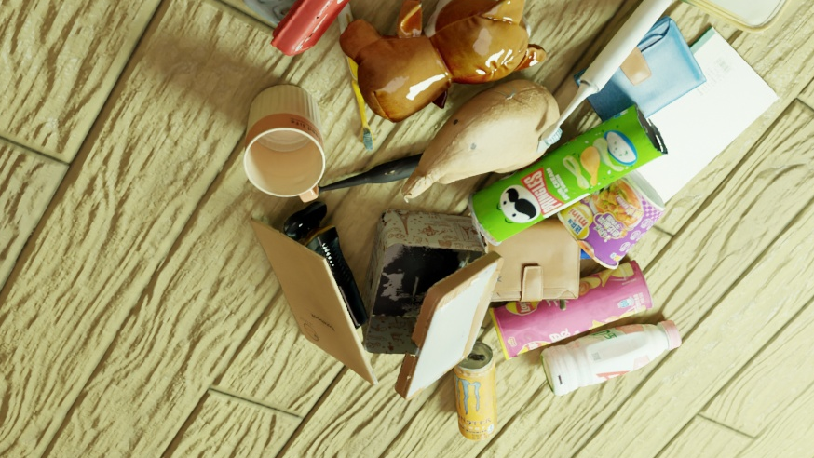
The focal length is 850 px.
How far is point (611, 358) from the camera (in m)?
1.183
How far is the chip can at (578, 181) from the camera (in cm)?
101.2
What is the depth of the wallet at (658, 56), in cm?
100.3
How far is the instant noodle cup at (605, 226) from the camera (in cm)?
105.1
